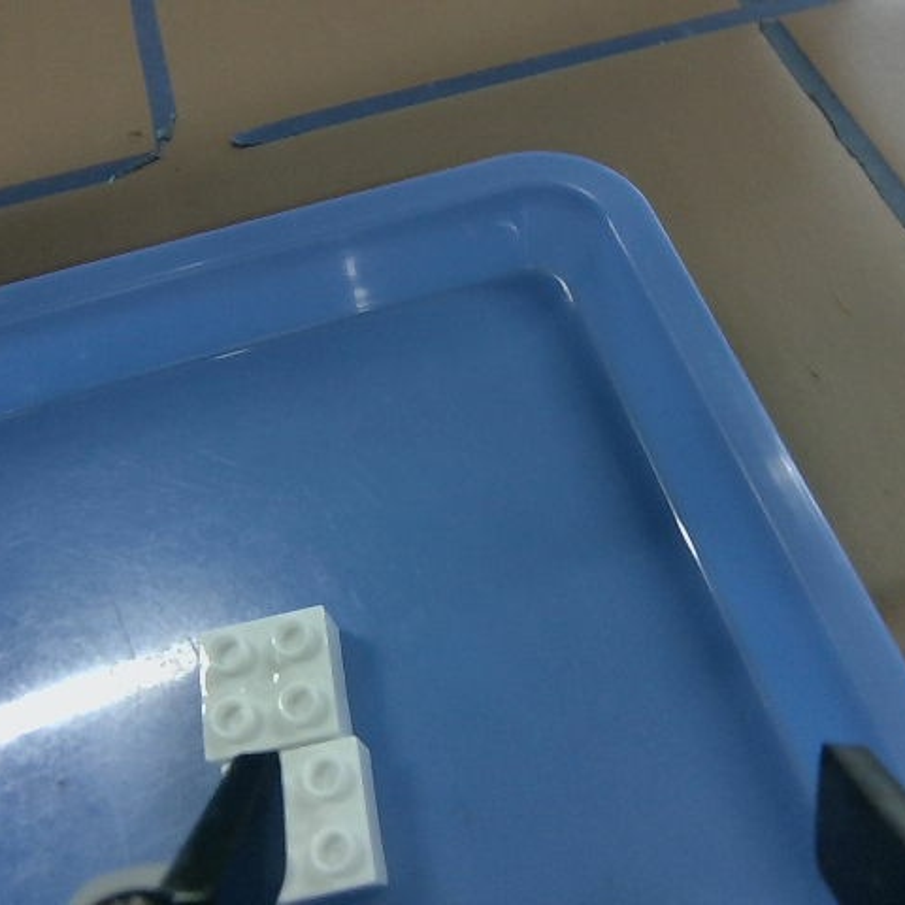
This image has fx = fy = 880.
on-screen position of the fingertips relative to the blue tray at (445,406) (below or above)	below
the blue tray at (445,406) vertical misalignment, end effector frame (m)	up 0.059
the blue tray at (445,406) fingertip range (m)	0.133
